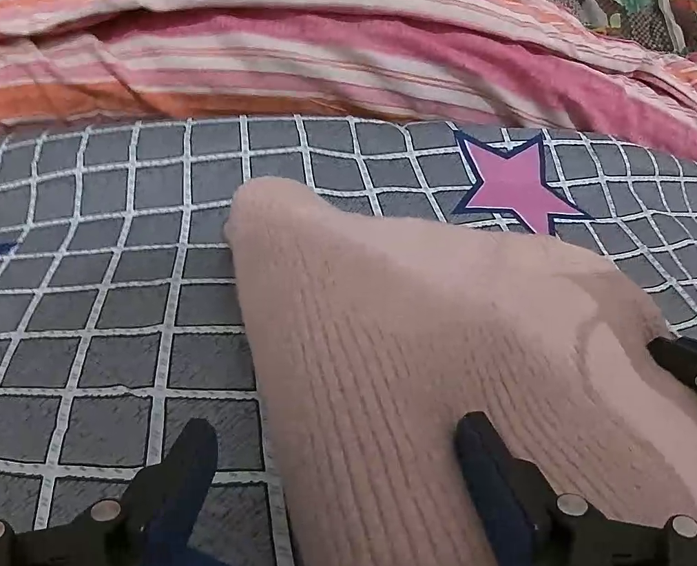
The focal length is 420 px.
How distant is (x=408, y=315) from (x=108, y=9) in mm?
349

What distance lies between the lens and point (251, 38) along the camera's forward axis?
29.9 centimetres

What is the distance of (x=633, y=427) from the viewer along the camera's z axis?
11.4cm

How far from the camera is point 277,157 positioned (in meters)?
0.29

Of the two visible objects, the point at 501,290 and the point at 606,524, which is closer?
the point at 606,524

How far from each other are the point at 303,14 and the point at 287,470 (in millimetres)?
334

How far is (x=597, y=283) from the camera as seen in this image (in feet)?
0.65

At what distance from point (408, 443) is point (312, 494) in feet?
0.09

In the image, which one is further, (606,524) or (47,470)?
(47,470)

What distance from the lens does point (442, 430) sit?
0.361 ft

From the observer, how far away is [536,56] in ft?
1.06

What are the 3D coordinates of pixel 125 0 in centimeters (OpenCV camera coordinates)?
(-18.1, -24.1, 25.9)

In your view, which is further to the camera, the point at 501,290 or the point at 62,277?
the point at 62,277

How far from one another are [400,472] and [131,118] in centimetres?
33.7

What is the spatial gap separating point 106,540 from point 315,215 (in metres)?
0.16

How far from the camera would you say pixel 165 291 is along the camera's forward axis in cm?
21.0

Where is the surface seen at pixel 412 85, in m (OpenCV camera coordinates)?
(0.055, -0.168, 0.331)

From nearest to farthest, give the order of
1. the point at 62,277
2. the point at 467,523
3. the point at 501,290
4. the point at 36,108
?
the point at 467,523, the point at 501,290, the point at 62,277, the point at 36,108

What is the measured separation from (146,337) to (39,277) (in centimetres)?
10.3

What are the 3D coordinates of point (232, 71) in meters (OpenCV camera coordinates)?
(-0.092, -0.174, 0.307)

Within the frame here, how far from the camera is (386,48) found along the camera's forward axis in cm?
31.5

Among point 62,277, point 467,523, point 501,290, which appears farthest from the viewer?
point 62,277

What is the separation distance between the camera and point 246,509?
120 millimetres
